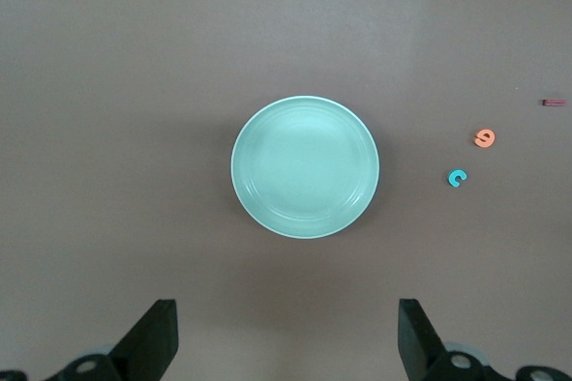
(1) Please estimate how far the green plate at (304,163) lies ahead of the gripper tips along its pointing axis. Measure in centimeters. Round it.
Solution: 36 centimeters
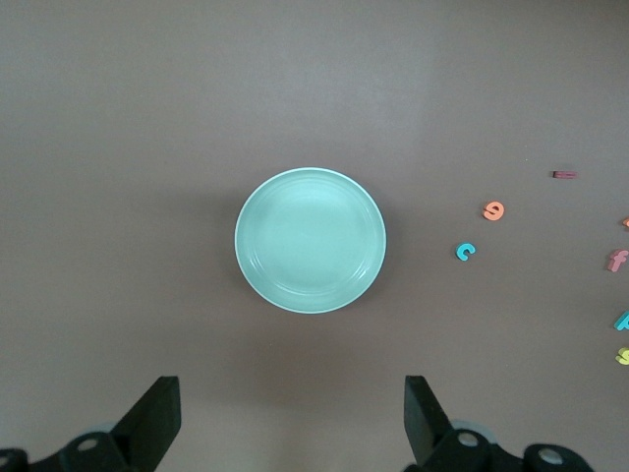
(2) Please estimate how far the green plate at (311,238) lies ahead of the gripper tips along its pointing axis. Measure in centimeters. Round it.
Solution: 36 centimeters
